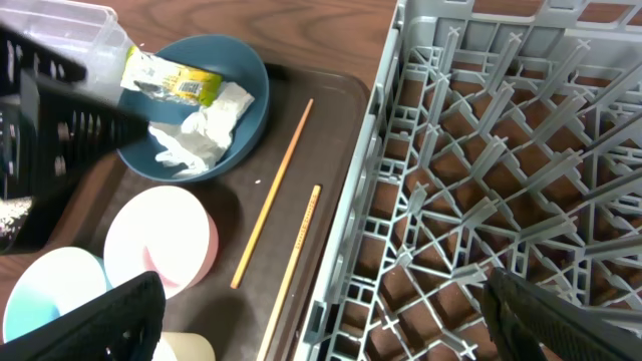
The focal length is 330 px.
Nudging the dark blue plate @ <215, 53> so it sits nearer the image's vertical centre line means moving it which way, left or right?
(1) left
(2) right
(2)

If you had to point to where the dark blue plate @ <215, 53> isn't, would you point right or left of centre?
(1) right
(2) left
(1)

